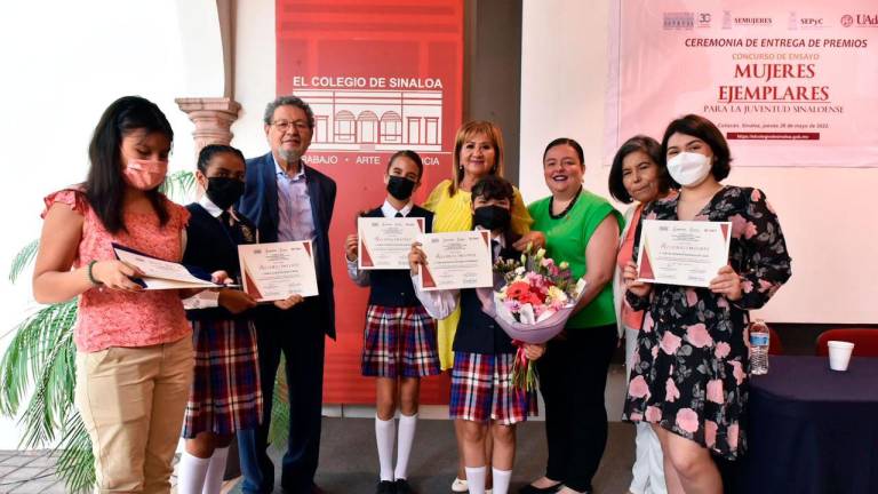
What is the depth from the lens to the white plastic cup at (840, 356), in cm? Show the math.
Edges: (840, 340), (840, 371)
Physical size across the line of sight ≈ 11.8 cm
Size in the image = 371 - 340 = 31 px
Focal length ≈ 530 px
Distance from the camera = focal length × physical size / size in the image = 530 × 11.8 / 31 = 201.7 cm
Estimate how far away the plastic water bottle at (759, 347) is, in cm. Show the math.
Edges: (759, 319), (759, 375)
Physical size across the line of sight ≈ 19.7 cm
Size in the image = 375 - 319 = 56 px
Distance from the camera = focal length × physical size / size in the image = 530 × 19.7 / 56 = 186.4 cm
